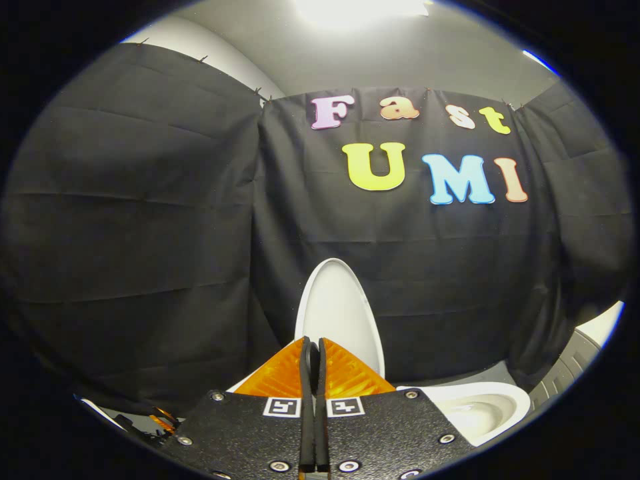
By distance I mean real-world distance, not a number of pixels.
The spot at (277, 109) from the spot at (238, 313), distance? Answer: approx 144.6 centimeters
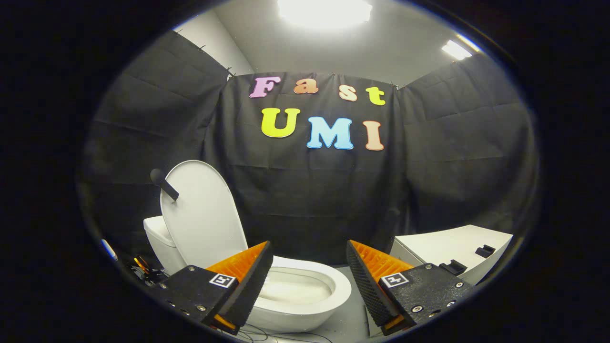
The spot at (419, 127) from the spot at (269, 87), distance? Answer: approx 143.7 centimeters
